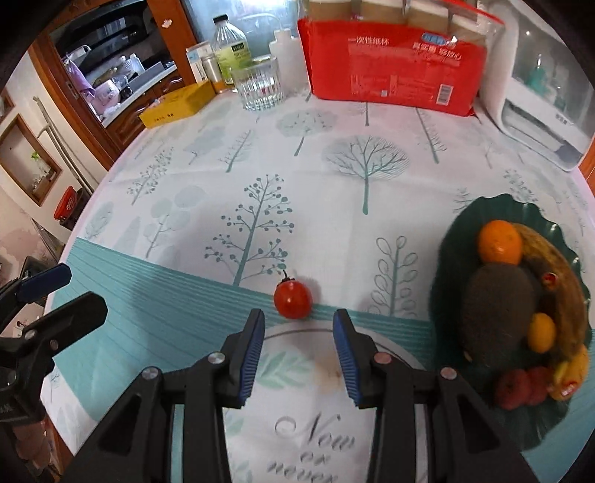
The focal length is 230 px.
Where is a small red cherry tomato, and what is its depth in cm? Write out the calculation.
Location: (293, 299)
Edges: (275, 289), (312, 306)
Size in the image = √((312 - 275)² + (306 - 289)²) = 41 px
Real size ≈ 2.9 cm
Distance from the camera = focal length × real size / size in the image = 230 × 2.9 / 41 = 16.3 cm
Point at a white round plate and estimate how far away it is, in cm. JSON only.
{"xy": [298, 390], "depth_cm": 14.1}
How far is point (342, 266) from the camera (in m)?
0.179
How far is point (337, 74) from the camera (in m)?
0.252
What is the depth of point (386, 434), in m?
0.044
